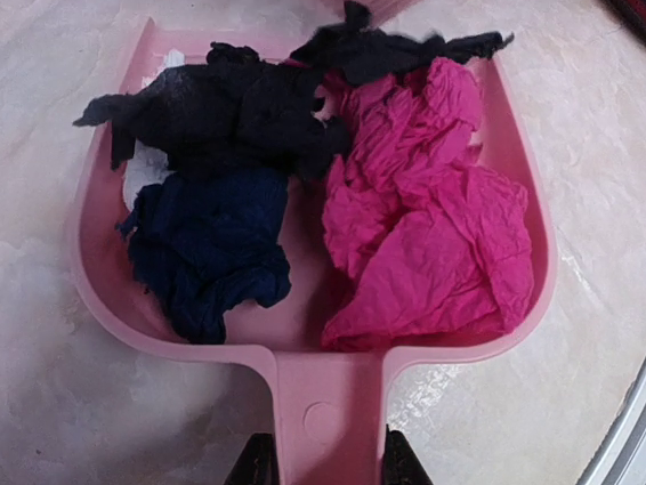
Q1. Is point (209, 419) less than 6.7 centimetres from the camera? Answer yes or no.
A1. no

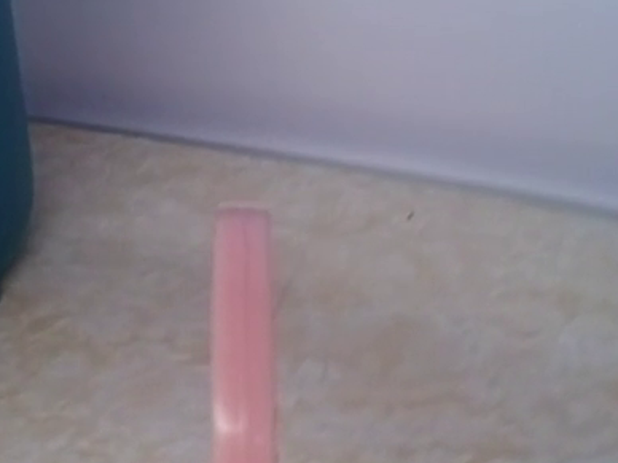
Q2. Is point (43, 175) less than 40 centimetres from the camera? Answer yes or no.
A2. no

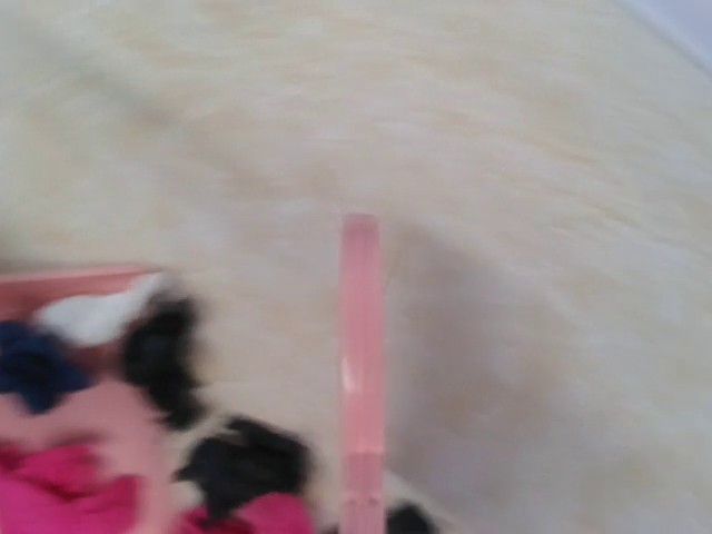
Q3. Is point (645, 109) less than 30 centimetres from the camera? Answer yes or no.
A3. no

